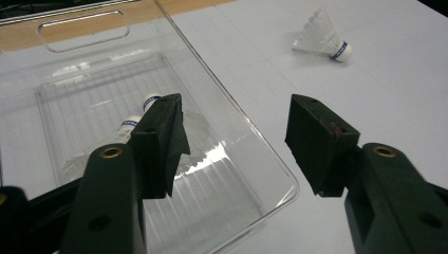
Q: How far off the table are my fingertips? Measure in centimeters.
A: 12.7cm
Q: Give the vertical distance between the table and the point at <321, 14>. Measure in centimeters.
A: 5.7cm
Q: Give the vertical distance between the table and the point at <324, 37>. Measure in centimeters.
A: 3.4cm
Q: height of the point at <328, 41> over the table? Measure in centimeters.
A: 3.0cm
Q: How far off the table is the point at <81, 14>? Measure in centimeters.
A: 7.1cm
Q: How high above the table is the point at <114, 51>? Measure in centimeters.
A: 0.0cm
